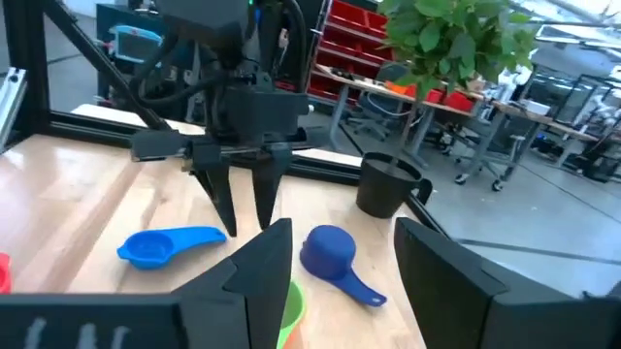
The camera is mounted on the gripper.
How far does the camera sit from the spot at (447, 204)? Use a full sentence.
Answer: The range from the camera to the spot at (447, 204) is 2.84 m.
What is the depth value of the spot at (487, 219)? Use a full sentence.
Answer: Looking through the camera, the spot at (487, 219) is about 2.79 m away.
Can you tell how far the spot at (268, 249) is from the camera? Use a full sentence.
Answer: From the lens, the spot at (268, 249) is about 0.08 m away.
What is the distance between the camera and the spot at (504, 133)? Use a full sentence.
Answer: From the viewpoint of this photo, the spot at (504, 133) is 3.42 m away.
ok so the spot at (504, 99) and the spot at (264, 222), which one is further away from the camera in this shot
Use a full sentence.
Answer: Comparing the spot at (264, 222) and the spot at (504, 99), the more distant object is the spot at (504, 99).
For the log: distance between the spot at (268, 249) and the spot at (491, 196)? Use a full sentence.
Answer: The actual distance between the spot at (268, 249) and the spot at (491, 196) is close to 3.80 m.
